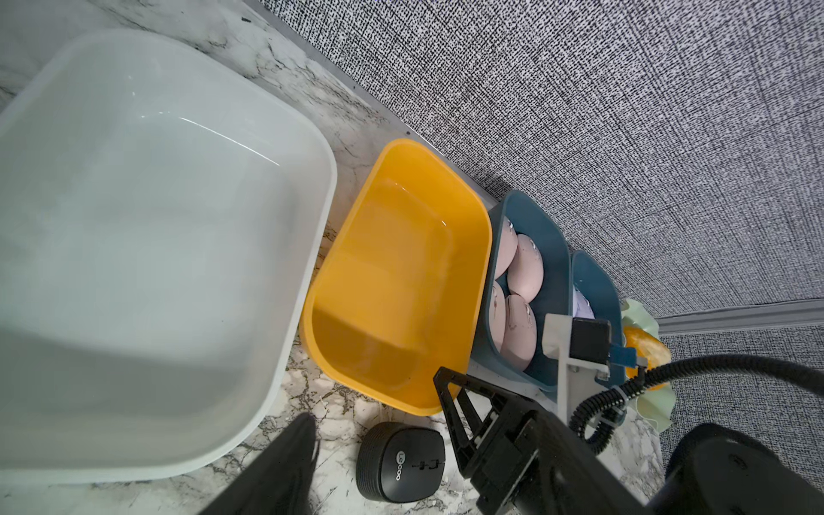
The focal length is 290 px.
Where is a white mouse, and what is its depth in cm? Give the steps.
Location: (525, 277)
Opposite edges: (520, 295), (534, 243)
Size in pixels = sqrt((534 - 520)^2 + (295 - 243)^2) = 54 px
Actual size ≈ 8.0 cm
Depth = focal length * actual size / size in pixels = 290 * 8.0 / 54 = 43.0 cm
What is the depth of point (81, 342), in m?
0.180
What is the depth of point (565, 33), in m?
0.311
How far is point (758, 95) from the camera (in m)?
0.319
